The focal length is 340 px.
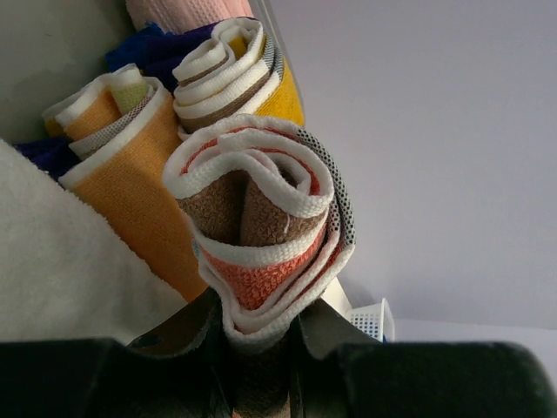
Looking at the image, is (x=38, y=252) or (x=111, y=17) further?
(x=111, y=17)

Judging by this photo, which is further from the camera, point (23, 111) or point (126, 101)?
point (23, 111)

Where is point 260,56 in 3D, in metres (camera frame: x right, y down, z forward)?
(-0.012, -0.081, 0.176)

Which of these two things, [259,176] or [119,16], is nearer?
[259,176]

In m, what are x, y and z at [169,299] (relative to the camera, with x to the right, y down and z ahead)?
(-0.057, 0.043, 0.168)

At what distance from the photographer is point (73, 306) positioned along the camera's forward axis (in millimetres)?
115

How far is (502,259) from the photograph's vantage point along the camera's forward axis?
65.8 cm

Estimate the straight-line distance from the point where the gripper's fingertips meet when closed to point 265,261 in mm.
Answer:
64

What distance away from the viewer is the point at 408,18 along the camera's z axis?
1.122 feet

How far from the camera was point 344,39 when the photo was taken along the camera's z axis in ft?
1.233

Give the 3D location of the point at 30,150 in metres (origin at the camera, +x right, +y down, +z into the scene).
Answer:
(-0.140, -0.034, 0.185)

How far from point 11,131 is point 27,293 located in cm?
14.9

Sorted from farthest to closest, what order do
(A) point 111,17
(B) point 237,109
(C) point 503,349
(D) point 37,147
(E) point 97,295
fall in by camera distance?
(A) point 111,17 > (D) point 37,147 > (B) point 237,109 > (E) point 97,295 > (C) point 503,349

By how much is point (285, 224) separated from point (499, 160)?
0.484 m

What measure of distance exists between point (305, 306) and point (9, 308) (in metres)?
0.083

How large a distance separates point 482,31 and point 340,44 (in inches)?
5.61

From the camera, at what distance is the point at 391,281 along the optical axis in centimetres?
85.2

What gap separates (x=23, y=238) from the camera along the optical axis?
99mm

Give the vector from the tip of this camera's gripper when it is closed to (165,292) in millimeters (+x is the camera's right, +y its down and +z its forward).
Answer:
(-51, 16, 21)

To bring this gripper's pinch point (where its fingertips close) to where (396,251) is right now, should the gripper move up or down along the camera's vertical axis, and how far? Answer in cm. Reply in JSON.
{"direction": "down", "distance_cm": 5.9}

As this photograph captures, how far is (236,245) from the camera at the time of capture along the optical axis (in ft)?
0.315

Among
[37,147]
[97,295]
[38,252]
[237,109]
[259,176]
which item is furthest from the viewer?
[37,147]

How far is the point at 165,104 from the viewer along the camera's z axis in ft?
0.569

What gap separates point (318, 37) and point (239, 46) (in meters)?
0.225

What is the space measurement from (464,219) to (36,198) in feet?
2.015

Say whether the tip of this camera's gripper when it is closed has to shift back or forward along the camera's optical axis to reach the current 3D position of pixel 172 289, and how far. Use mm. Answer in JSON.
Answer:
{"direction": "forward", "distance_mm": 34}

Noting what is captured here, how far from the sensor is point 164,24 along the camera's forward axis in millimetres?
257
